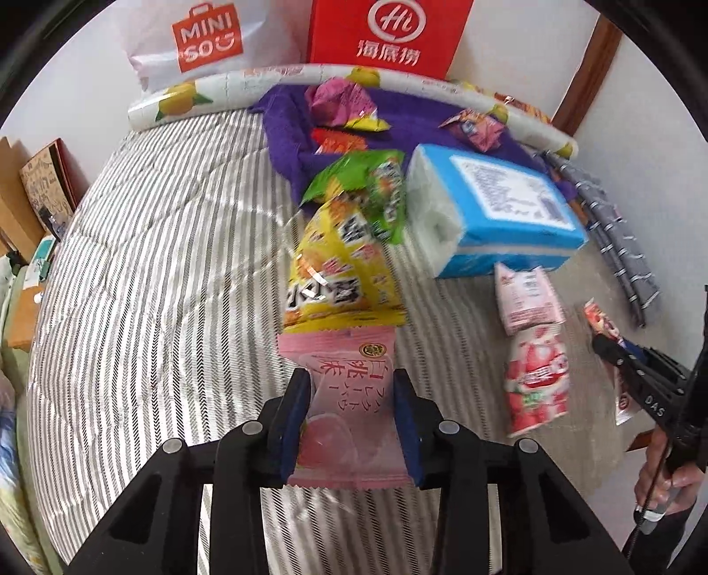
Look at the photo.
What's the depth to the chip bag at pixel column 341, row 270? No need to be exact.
About 0.14 metres from the camera.
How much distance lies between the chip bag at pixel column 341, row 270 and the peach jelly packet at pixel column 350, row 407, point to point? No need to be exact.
Around 0.07 metres, point to point.
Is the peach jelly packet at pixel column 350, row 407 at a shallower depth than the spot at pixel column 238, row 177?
yes
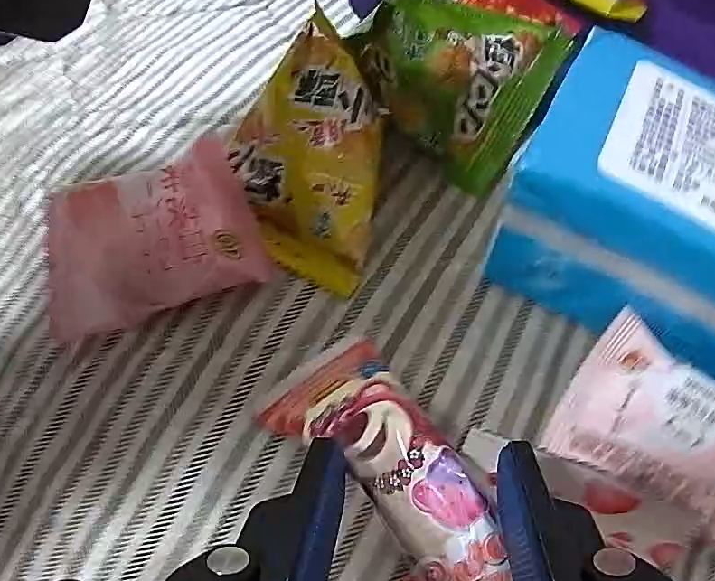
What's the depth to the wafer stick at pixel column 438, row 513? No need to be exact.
About 0.11 metres from the camera.
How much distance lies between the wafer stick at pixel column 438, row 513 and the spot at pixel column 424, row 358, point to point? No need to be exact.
Around 0.06 metres, point to point.
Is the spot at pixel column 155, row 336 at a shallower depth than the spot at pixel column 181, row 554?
no
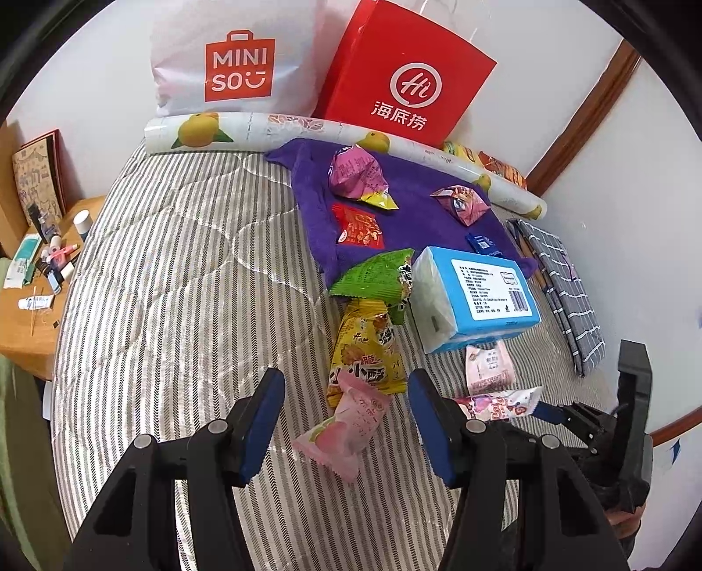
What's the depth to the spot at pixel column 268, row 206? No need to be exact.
About 0.28 metres from the camera.
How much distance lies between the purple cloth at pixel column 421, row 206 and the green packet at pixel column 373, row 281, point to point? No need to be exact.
Around 0.24 metres, point to point.
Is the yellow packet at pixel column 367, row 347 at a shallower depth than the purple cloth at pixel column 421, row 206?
yes
